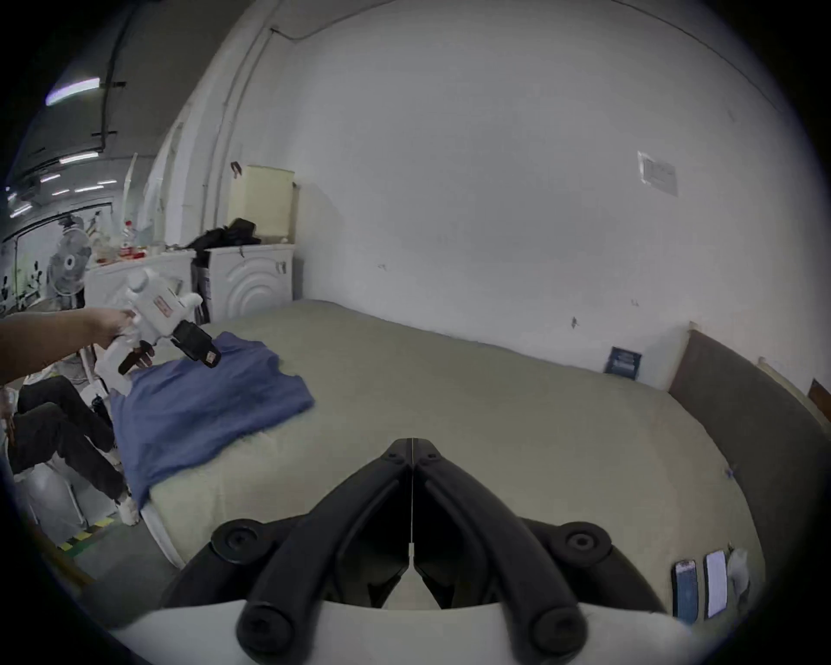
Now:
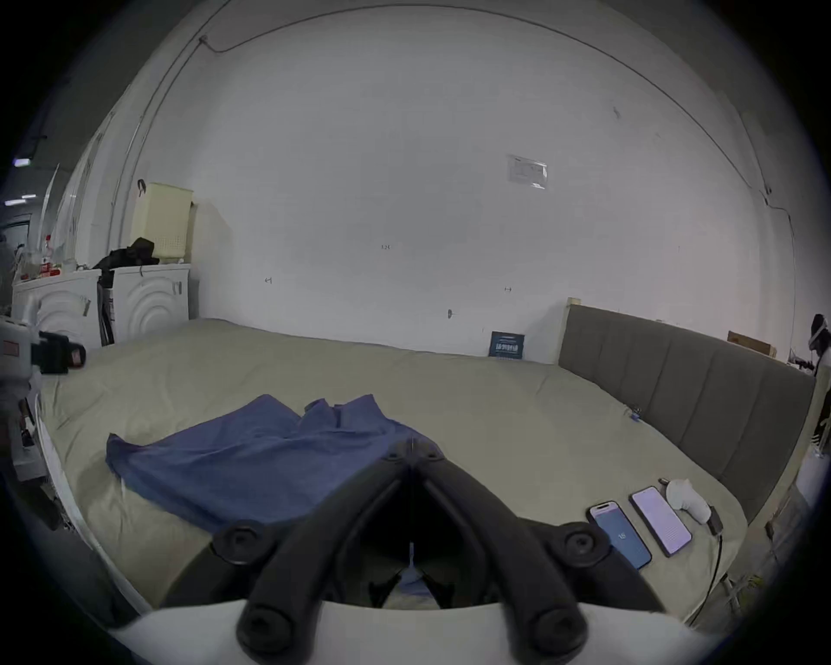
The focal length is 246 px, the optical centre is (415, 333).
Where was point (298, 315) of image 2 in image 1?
[412, 305]
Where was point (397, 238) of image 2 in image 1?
[524, 234]
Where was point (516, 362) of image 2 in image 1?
[630, 383]
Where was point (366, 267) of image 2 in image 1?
[490, 263]
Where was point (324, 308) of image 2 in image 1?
[441, 301]
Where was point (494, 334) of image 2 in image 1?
[613, 349]
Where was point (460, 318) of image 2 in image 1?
[583, 328]
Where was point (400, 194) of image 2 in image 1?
[527, 185]
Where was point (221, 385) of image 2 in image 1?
[338, 388]
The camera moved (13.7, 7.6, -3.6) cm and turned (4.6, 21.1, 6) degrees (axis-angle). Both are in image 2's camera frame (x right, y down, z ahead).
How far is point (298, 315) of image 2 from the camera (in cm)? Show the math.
In image 1: (412, 305)
Lens distortion: too large to triangulate
Depth ≈ 118.4 cm
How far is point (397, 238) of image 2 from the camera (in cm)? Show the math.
In image 1: (524, 234)
Lens distortion: too large to triangulate
Depth ≈ 110.1 cm
